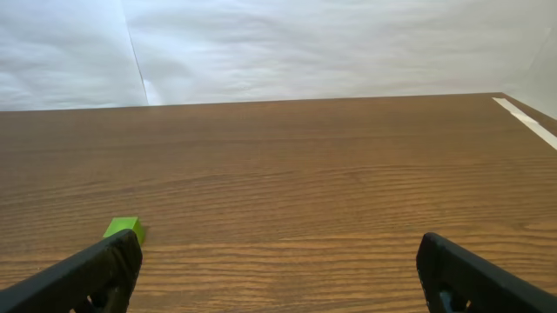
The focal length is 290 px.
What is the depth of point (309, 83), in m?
0.62
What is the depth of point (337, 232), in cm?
32.0
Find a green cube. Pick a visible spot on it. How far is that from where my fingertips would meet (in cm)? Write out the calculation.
Where the fingertips would meet: pixel (278, 247), depth ≈ 9.9 cm
Green cube: pixel (123, 223), depth ≈ 30.5 cm
Forward = object depth - fingertip depth = 30.5 - 9.9 = 20.6 cm
Right of the fingertips ≈ -16.6 cm
Down from the fingertips ≈ 3.8 cm
Total distance = √(forward² + right² + down²) = √(20.6² + (-16.6)² + 3.8²) = 26.7 cm
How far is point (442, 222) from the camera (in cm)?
32.9
